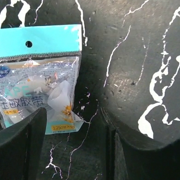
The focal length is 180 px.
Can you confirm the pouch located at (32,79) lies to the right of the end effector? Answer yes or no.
no
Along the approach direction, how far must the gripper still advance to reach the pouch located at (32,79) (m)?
0.014
